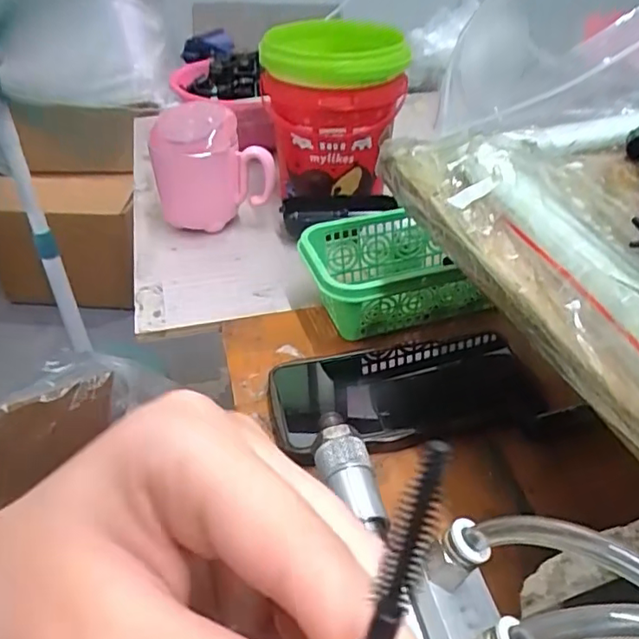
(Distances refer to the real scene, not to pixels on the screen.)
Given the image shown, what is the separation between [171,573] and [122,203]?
56.00 inches

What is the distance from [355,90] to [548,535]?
40.8cm

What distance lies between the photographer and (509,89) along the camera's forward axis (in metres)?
0.59

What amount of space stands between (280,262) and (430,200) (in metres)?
0.22

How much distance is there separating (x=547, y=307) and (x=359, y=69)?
326 millimetres

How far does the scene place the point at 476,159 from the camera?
0.32 meters

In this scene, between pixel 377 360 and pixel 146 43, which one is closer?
pixel 377 360

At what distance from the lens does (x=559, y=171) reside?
11.93 inches

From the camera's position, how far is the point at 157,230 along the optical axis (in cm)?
55.2

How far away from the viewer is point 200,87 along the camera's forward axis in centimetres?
65.5

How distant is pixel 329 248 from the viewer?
1.479 ft

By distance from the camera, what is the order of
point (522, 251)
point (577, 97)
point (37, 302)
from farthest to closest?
1. point (37, 302)
2. point (577, 97)
3. point (522, 251)

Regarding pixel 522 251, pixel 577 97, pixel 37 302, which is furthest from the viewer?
pixel 37 302

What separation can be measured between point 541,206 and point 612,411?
0.11 meters

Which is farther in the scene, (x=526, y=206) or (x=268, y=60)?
(x=268, y=60)

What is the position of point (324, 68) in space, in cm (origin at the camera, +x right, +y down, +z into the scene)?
(0.4, -20.8, 48.2)

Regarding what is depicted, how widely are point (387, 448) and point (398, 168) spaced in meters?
0.17

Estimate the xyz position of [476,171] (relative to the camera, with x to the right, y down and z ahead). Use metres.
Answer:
(0.084, -0.079, 0.309)

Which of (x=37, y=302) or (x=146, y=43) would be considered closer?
(x=146, y=43)

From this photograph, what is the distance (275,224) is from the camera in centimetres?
55.7

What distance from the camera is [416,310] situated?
0.42 m

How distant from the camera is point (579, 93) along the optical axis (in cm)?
41.1

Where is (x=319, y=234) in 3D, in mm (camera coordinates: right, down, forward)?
(0, -65, 441)
